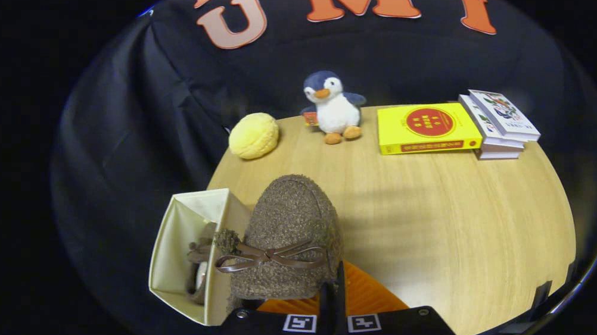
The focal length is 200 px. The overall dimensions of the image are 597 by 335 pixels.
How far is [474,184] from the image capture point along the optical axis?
0.964 ft

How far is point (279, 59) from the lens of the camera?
2.028 ft

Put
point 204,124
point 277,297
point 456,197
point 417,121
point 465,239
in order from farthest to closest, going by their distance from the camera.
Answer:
point 204,124, point 417,121, point 456,197, point 465,239, point 277,297

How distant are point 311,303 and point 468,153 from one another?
0.504 m

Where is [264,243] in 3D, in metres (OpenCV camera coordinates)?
(-0.026, 0.060, 0.128)

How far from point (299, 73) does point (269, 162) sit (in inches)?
15.56

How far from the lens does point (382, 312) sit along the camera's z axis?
6.1cm

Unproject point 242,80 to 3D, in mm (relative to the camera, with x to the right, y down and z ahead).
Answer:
(-253, -426, 741)

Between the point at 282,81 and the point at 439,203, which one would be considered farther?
the point at 282,81

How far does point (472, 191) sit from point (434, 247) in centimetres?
16.8

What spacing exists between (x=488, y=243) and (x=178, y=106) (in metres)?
1.229

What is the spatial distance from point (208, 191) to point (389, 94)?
0.645 m

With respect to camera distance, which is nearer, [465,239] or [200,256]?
[465,239]

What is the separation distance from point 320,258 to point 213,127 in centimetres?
103.3

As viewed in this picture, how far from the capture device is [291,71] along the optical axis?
2.129 ft

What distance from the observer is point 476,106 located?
14.17 inches

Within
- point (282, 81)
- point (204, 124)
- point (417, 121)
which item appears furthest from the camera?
point (204, 124)

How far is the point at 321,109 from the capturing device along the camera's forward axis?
0.492 metres

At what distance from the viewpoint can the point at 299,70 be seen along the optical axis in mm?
635

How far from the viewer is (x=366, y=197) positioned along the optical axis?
38.5 cm

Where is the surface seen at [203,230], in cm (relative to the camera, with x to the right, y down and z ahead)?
(-24.8, 17.3, 43.2)

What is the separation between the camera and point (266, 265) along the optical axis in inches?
4.24
